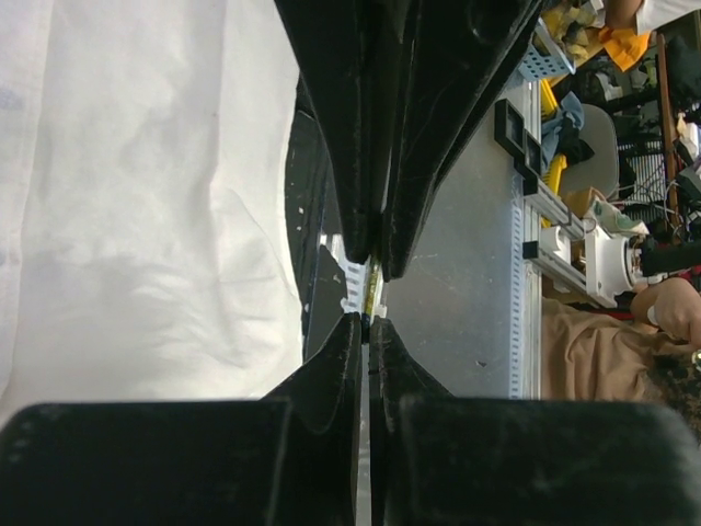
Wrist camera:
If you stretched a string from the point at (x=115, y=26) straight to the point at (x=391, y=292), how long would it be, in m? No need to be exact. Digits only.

0.33

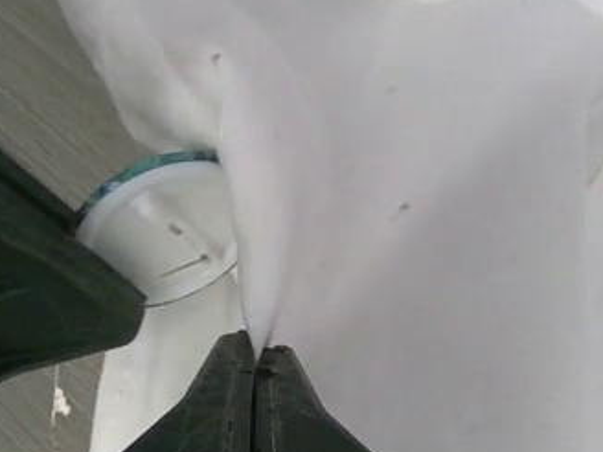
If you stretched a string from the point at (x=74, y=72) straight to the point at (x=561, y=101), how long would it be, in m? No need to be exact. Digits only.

0.18

